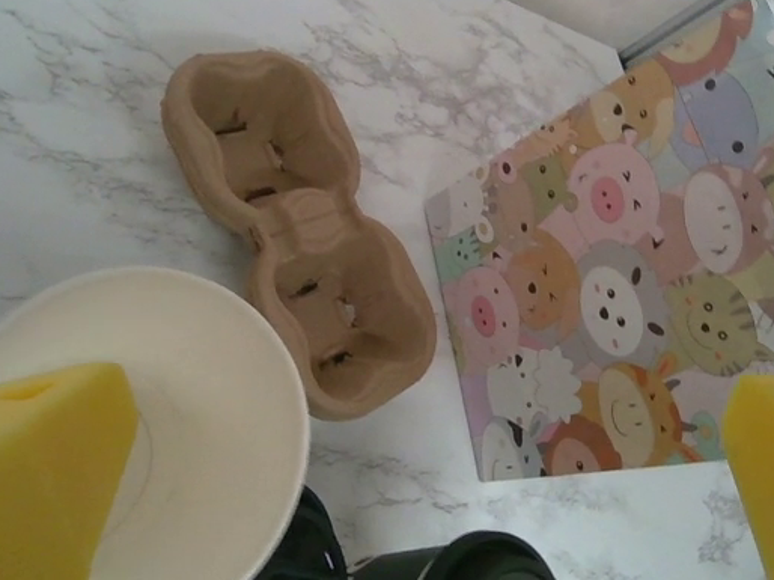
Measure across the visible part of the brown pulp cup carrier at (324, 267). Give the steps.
Physical size: about 21.2 cm
Edge pixels: (218, 54), (390, 398)
Size in the image = sqrt((390 - 218)^2 + (398 - 54)^2) = 385 px
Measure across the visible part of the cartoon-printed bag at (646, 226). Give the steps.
Physical size: about 20.5 cm
Edge pixels: (606, 88), (715, 458)
Size in the image = sqrt((715 - 606)^2 + (458 - 88)^2) = 386 px
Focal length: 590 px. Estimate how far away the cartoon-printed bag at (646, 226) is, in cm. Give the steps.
Distance = focal length * physical size / size in the image = 590 * 20.5 / 386 = 31.3 cm
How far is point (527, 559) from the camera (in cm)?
25.6
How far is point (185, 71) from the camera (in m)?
0.311
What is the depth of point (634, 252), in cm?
32.4
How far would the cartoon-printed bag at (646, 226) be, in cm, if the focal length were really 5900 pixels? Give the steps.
Distance = focal length * physical size / size in the image = 5900 * 20.5 / 386 = 313.3 cm
